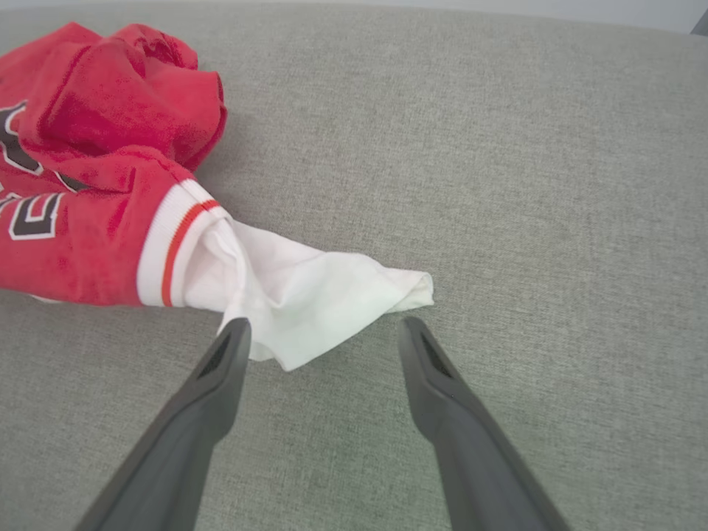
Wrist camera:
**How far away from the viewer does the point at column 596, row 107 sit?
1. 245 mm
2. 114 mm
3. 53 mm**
1. 245 mm

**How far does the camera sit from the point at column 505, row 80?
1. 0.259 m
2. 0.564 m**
1. 0.259 m

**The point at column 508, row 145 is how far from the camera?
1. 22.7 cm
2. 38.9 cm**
1. 22.7 cm

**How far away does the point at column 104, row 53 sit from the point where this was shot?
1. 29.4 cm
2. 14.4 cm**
2. 14.4 cm

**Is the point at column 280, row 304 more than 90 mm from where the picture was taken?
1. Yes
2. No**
1. Yes

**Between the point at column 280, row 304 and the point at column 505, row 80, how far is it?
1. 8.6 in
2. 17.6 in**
1. 8.6 in

